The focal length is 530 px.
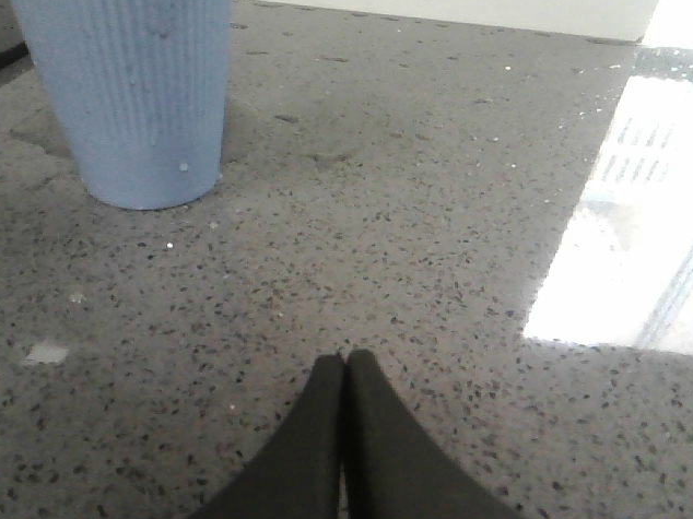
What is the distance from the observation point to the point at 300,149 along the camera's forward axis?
11.01 inches

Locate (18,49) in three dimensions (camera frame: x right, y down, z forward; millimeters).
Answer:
(-208, -133, 340)

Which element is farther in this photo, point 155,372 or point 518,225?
point 518,225

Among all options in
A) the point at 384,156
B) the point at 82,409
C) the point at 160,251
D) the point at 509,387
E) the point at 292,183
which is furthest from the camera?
the point at 384,156

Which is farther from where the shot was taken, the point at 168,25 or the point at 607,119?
the point at 607,119

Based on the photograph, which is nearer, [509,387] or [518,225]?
[509,387]

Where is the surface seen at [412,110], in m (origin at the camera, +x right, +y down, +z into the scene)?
(0.042, -0.094, 0.338)

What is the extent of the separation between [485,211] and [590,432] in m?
0.117

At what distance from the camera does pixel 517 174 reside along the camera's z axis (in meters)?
0.282

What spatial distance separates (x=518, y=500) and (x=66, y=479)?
0.370ft

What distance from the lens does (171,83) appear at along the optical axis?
19.0 centimetres

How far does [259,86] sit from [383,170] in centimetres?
12.4

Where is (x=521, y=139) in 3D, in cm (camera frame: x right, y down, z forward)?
(10.5, -7.2, 32.0)

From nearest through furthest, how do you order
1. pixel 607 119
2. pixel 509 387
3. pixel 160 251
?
pixel 509 387 → pixel 160 251 → pixel 607 119

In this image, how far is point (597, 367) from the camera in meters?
0.179

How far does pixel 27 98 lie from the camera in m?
0.293

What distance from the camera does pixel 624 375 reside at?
0.179m

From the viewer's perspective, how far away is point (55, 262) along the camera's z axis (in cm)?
19.2

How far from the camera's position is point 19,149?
0.250m

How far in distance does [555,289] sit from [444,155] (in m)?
0.110

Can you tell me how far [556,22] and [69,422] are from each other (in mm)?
533

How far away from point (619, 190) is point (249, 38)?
292mm

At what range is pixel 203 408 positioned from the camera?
15.2 cm
